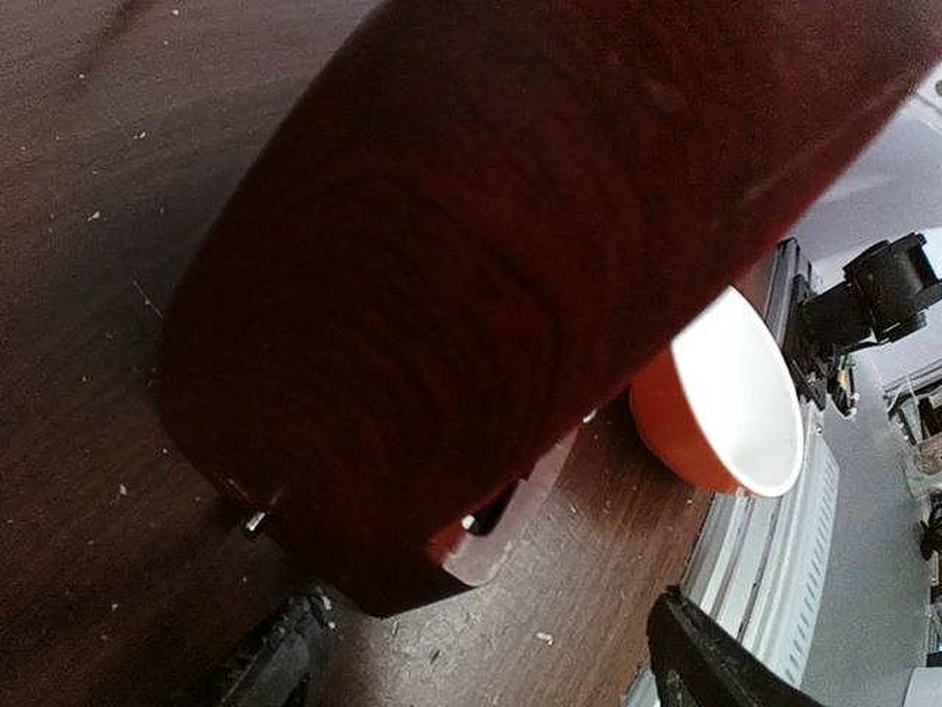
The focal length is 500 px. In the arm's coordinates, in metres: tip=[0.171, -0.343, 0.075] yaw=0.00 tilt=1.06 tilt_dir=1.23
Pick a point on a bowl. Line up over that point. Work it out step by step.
Bowl: at (714, 404)
Going straight down, the gripper lands at: (385, 620)
Gap right in the image ≈ 0.171 m
Gap up in the image ≈ 0.110 m
Image right, in the arm's axes = (cos(yaw), sin(yaw)) = (cos(0.00), sin(0.00)) = (1.000, 0.000)
Image up, in the arm's axes = (-sin(yaw), cos(yaw)) = (0.000, 1.000)
Move = gap right * image right + gap up * image up = 0.171 * (1.000, 0.000) + 0.110 * (0.000, 1.000) = (0.171, 0.110) m
Goal = tip + move = (0.171, -0.343) + (0.171, 0.110) = (0.342, -0.233) m
Length of the move = sqrt(0.171^2 + 0.110^2) = 0.203 m
Lined up to begin with (within 0.02 m)? 0.203 >= 0.02, so no
